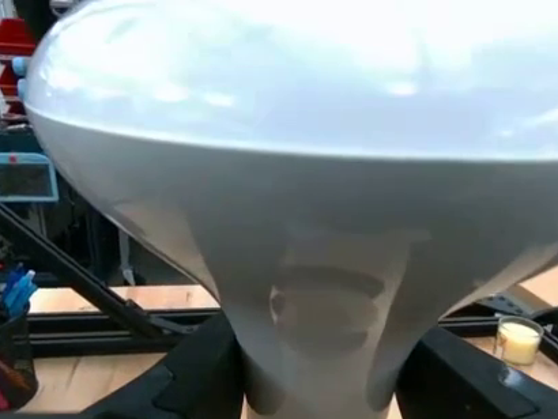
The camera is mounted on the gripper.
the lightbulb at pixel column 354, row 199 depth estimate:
4.9 cm
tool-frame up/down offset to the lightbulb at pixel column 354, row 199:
4.3 cm up
